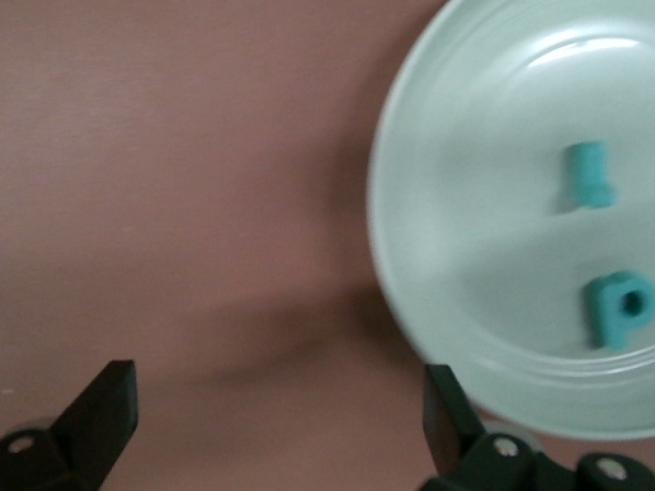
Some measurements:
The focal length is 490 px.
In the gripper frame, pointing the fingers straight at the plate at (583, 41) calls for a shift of 11.7 cm to the right and 11.7 cm up.
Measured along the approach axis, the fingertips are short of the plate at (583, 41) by 4.3 cm.
